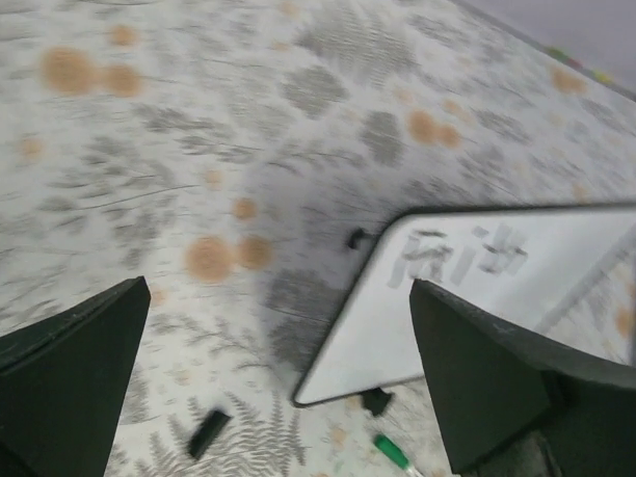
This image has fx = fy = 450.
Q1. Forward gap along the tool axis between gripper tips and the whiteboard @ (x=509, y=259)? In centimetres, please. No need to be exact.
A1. 11 centimetres

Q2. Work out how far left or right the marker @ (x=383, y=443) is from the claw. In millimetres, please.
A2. Right 96 millimetres

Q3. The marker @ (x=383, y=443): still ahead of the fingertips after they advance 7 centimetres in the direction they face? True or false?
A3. False

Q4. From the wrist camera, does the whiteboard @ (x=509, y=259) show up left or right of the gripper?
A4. Right

